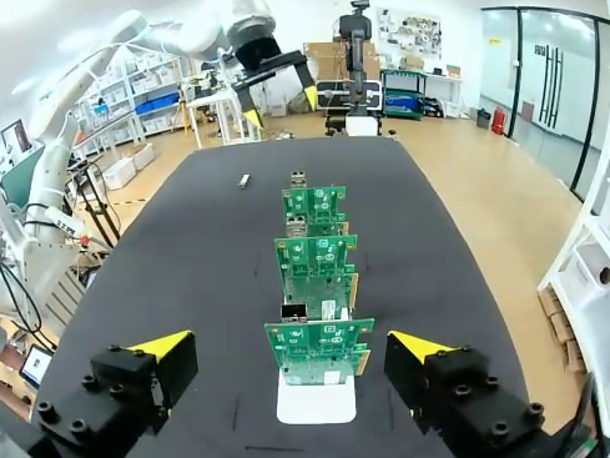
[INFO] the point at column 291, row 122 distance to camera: 3.29 metres
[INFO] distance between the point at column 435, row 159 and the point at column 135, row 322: 2.65 metres
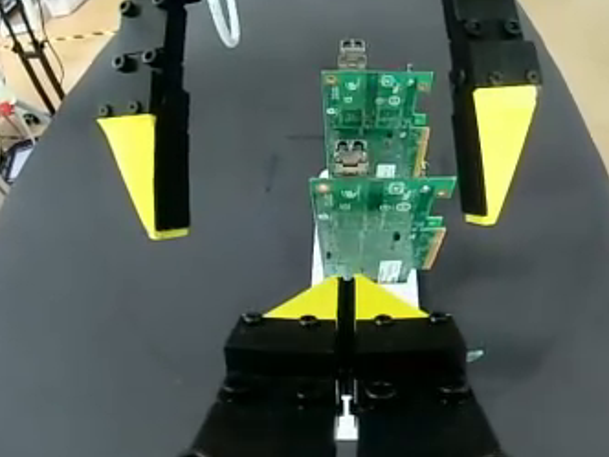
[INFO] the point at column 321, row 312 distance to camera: 0.10 metres
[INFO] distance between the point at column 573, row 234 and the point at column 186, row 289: 0.33 metres
